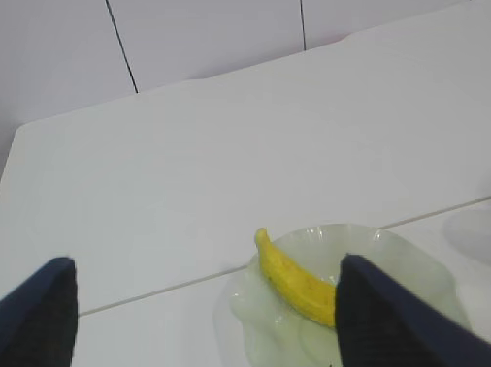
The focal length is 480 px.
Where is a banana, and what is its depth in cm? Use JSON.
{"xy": [298, 282], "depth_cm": 51.7}
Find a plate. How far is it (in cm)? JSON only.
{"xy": [390, 249], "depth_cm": 52.4}
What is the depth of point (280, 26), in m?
1.07
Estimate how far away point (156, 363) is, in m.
0.52
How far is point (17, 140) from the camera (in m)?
1.05
